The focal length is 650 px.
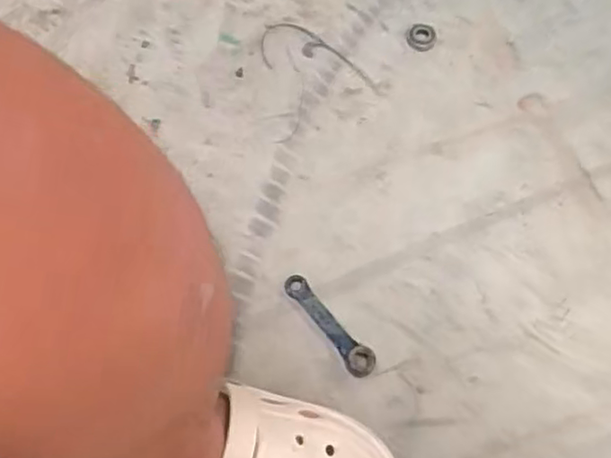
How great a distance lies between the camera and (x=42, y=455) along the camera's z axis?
0.606 ft

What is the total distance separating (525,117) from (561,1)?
193mm

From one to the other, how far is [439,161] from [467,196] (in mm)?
51

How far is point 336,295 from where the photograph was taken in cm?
67.7

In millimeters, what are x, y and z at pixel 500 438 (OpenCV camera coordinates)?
(186, 200, 622)

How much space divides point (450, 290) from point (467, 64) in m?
0.297

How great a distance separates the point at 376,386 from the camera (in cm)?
64.2

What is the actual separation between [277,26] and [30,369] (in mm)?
714

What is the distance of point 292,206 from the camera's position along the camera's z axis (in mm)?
714

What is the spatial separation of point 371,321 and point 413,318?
0.141 ft

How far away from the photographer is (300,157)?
73.1 cm

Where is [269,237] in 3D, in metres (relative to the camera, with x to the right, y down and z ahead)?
(-0.039, 0.009, 0.698)

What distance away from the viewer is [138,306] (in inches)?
6.78

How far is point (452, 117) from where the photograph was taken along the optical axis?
0.756 meters

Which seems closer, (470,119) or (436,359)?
(436,359)

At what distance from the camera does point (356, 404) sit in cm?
64.0

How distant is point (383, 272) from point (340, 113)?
0.203 metres

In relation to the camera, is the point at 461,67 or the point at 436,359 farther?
the point at 461,67

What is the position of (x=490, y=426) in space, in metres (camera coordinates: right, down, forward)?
(0.178, 0.190, 0.629)

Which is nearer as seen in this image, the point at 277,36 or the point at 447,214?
the point at 447,214

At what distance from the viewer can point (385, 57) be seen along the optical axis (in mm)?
788
